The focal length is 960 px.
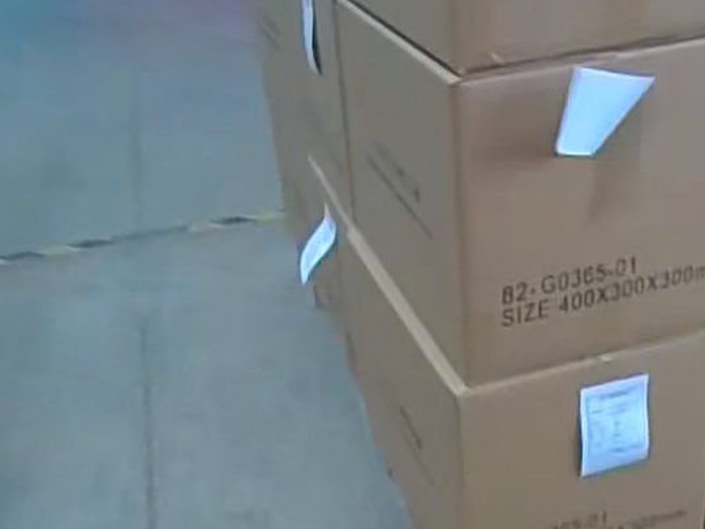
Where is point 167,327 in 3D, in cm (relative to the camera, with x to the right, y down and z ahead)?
(-36.1, 12.4, 190.9)

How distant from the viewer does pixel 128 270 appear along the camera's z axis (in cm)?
209.1

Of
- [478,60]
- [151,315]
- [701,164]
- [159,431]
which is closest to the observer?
[478,60]

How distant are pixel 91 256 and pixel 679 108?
156.6 cm

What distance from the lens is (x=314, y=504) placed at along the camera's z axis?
140.9 cm

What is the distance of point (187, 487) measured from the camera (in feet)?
4.821

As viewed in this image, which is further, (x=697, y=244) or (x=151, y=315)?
(x=151, y=315)

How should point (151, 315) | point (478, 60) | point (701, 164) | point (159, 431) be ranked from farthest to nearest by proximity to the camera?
point (151, 315)
point (159, 431)
point (701, 164)
point (478, 60)

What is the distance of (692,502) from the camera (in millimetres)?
1057

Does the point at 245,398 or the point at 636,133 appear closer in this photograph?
the point at 636,133

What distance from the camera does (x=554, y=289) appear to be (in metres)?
0.888

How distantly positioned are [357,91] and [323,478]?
0.634 m

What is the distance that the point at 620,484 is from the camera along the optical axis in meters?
1.010

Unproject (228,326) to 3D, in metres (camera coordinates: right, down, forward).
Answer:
(-0.241, 0.121, 1.896)

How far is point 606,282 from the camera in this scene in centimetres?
90.0

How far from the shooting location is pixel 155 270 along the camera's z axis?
207.1 centimetres

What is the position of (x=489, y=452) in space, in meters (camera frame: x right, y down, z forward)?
(0.136, 0.187, 0.942)

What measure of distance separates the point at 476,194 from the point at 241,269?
122.4 cm

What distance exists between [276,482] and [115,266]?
32.25 inches

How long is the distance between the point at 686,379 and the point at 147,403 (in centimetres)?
100.1

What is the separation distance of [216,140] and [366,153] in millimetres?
1469

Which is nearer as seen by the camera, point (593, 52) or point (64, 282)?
point (593, 52)

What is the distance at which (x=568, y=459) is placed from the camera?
0.973 m
